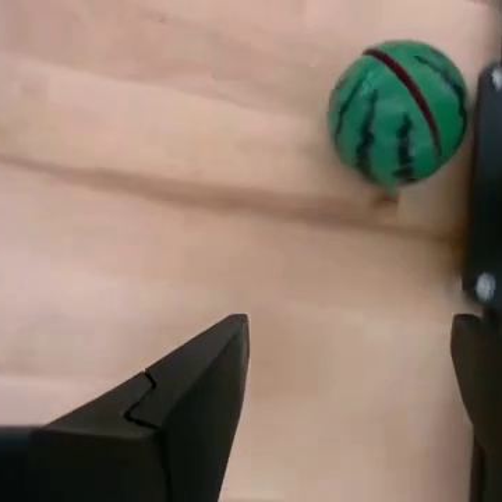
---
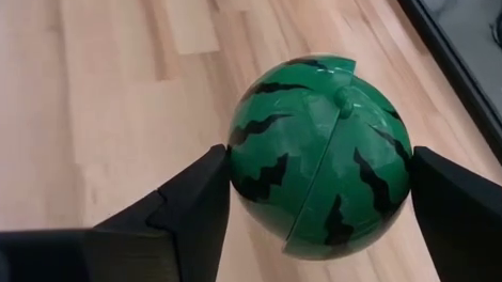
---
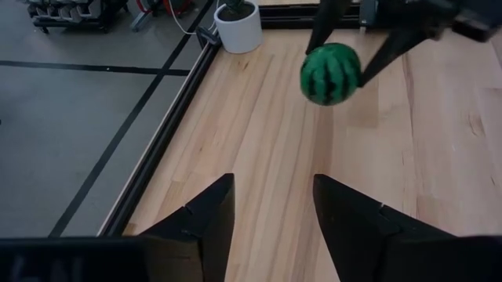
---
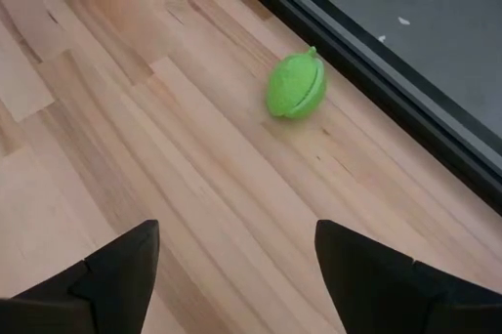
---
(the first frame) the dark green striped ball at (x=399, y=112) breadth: 61 millimetres
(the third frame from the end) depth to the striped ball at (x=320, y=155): 89 millimetres
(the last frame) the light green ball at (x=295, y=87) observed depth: 280 millimetres
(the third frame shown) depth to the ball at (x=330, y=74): 224 millimetres
